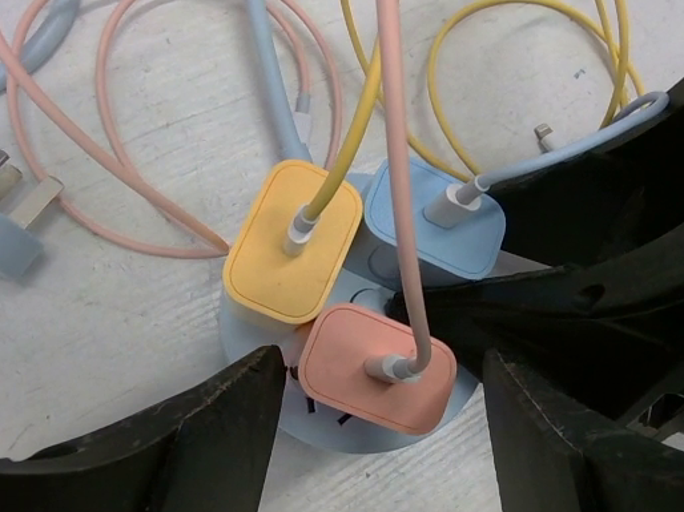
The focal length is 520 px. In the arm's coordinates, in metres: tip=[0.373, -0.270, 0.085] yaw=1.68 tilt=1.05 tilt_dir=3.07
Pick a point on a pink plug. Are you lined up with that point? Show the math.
Pink plug: pixel (375, 367)
Spot straight below the gripper: (339, 364)
Offset right in the picture ≈ -0.005 m (measured parallel to the ground, though from here the point appears right of the landing spot)
Offset up in the picture ≈ -0.001 m
Picture right, in the arm's axes = (cos(yaw), sin(yaw)) = (cos(1.68), sin(1.68)) = (-0.109, 0.994)
Picture up, in the arm's axes = (-sin(yaw), cos(yaw)) = (-0.994, -0.109)
Move = offset right × picture right + offset up × picture up = -0.005 × (-0.109, 0.994) + (-0.001) × (-0.994, -0.109) = (0.002, -0.005) m
Goal = tip + move = (0.373, -0.270) + (0.002, -0.005) = (0.375, -0.275) m
Distance to move = √(0.002² + (-0.005)²) = 0.005 m
Lined up (within 0.02 m)? 0.005 < 0.02, so yes
